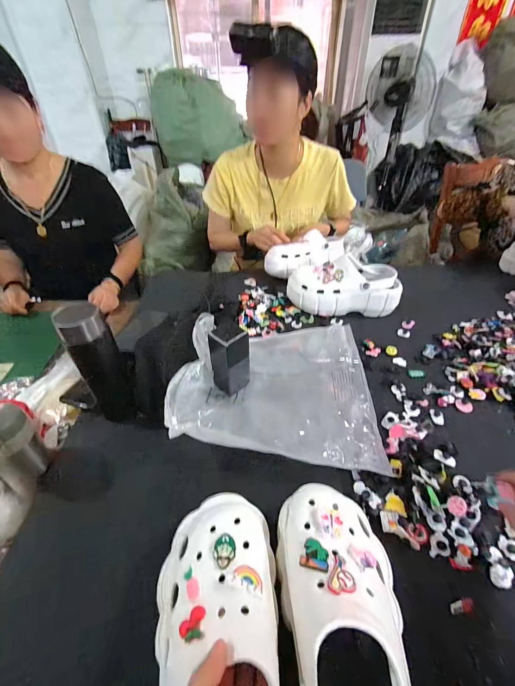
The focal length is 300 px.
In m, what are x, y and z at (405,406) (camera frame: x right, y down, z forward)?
(0.265, 0.114, 0.537)

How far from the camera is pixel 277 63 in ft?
2.11

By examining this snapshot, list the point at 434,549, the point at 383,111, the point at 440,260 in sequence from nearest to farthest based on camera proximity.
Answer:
1. the point at 434,549
2. the point at 440,260
3. the point at 383,111

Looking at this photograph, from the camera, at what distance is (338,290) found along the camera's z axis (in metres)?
0.70

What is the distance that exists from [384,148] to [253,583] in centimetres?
287.0

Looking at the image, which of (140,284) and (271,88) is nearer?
(271,88)

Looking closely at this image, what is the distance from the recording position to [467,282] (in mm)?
884

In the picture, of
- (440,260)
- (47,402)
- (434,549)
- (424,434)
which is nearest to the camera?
(434,549)

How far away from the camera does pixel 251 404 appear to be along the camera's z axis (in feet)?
1.73

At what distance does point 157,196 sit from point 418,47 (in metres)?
1.98

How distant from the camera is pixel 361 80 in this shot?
2181 millimetres

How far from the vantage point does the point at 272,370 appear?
24.01 inches

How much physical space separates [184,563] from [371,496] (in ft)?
0.83

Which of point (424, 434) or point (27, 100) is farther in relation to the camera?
point (27, 100)

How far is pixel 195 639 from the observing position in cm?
25.1

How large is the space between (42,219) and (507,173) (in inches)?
58.39

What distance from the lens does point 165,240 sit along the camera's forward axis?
2036 mm

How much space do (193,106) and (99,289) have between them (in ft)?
6.85

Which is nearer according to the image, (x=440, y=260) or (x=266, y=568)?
(x=266, y=568)

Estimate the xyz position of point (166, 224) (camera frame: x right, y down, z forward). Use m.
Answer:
(-0.600, -0.783, 1.979)

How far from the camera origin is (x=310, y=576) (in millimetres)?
285

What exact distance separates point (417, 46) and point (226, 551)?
9.625 feet

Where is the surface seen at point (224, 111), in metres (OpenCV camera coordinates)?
(-0.239, -1.694, 2.199)
